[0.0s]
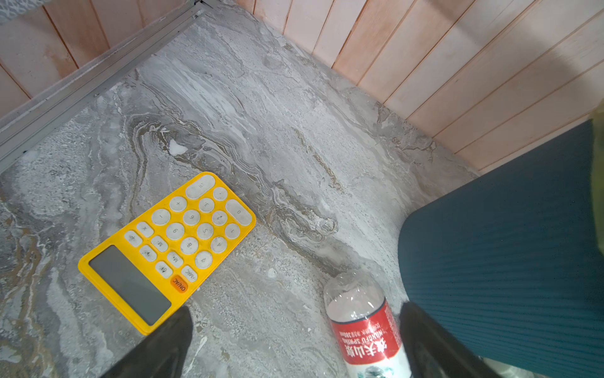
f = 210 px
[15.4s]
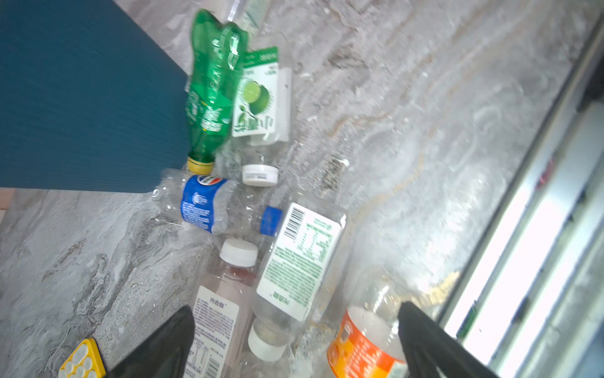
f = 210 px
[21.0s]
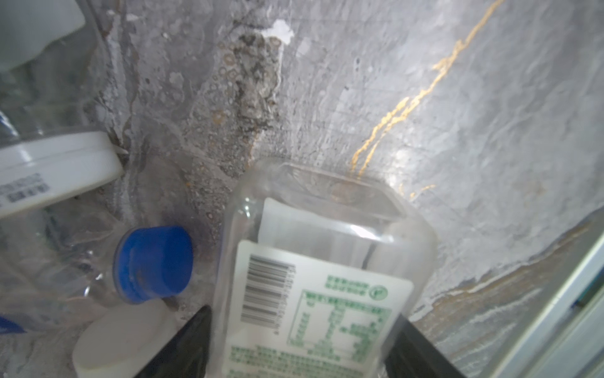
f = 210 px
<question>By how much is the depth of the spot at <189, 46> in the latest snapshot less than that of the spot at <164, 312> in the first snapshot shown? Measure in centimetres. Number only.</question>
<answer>10.4</answer>
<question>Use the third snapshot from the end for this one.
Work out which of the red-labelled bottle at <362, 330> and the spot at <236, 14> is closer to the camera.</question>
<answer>red-labelled bottle at <362, 330></answer>
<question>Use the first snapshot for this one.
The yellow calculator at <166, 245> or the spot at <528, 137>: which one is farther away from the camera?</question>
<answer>spot at <528, 137></answer>
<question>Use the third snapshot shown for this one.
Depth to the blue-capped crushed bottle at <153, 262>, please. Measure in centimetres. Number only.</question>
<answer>8.9</answer>
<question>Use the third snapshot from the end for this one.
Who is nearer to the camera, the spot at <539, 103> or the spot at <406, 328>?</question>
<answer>spot at <406, 328></answer>
